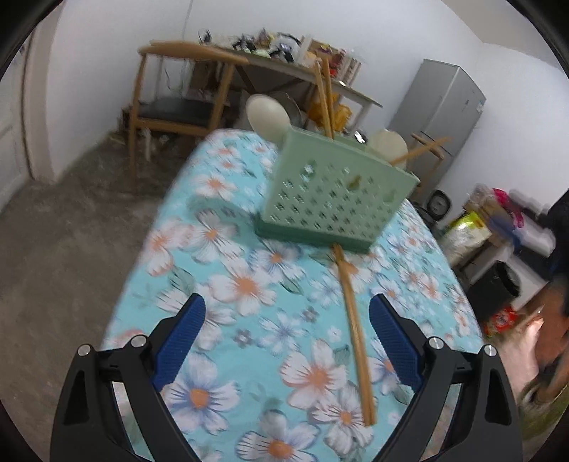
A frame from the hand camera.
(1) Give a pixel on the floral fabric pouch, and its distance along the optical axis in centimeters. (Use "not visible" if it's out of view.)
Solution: not visible
